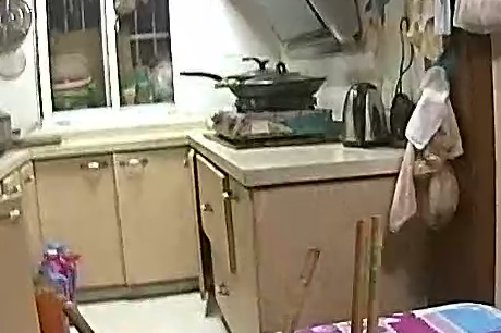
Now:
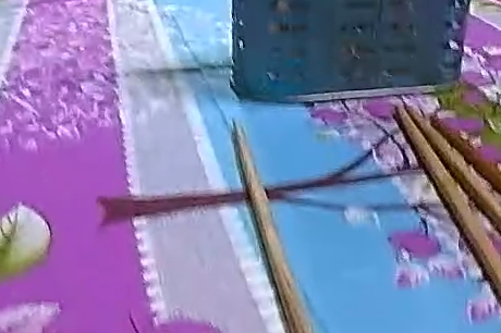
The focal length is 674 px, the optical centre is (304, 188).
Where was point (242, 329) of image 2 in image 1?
out of view
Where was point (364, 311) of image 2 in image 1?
out of view
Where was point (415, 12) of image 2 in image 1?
out of view
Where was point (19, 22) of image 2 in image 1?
out of view
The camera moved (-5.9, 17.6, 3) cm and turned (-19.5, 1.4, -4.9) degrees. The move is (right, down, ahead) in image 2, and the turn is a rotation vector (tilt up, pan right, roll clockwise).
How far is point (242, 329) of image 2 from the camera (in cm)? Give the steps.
Same point in image 1: out of view, so can't triangulate
Estimated depth ≈ 21.3 cm
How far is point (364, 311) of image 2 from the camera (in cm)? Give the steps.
Same point in image 1: out of view, so can't triangulate
Estimated depth ≈ 22.3 cm
